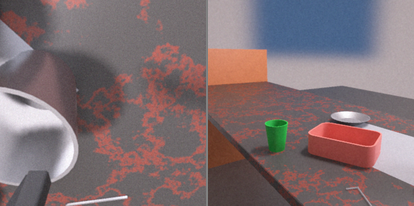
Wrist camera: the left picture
The lateral correction needed for the hex key at column 92, row 201 is to the left.
In this image, the cup at column 16, row 122 sits on the gripper's left.
Counting only the direction the gripper points, the hex key at column 92, row 201 is ahead of the jaw tips by 13.2 cm.
